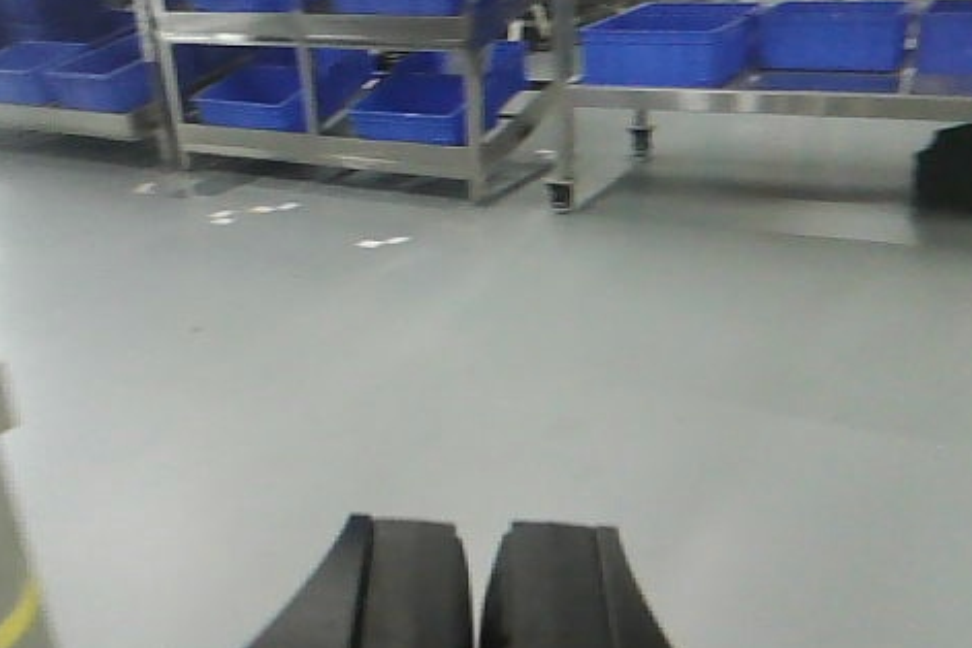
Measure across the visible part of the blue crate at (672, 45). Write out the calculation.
Actual size ≈ 45.8 cm
Edge pixels: (585, 45), (752, 45)
Size in the image = 752 - 585 = 167 px
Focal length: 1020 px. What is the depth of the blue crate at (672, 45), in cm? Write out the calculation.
Depth = focal length × actual size / size in the image = 1020 × 45.8 / 167 = 279.7 cm
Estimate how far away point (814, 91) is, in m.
2.655
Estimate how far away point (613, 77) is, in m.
2.892
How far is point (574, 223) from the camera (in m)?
2.952
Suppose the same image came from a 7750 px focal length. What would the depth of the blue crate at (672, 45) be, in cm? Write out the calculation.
Depth = focal length × actual size / size in the image = 7750 × 45.8 / 167 = 2125.4 cm
